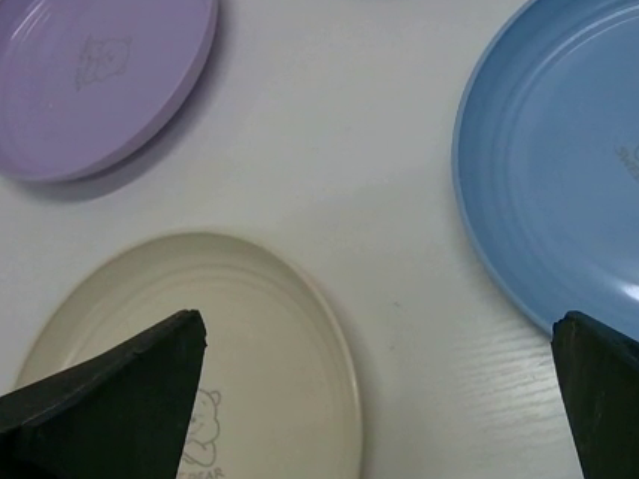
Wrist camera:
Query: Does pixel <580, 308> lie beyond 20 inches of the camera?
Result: No.
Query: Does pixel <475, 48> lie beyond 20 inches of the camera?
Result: No.
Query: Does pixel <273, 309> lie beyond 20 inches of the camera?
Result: No.
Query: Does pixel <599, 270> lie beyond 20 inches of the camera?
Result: No.
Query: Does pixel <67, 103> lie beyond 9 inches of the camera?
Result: Yes.
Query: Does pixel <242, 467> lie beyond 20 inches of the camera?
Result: No.
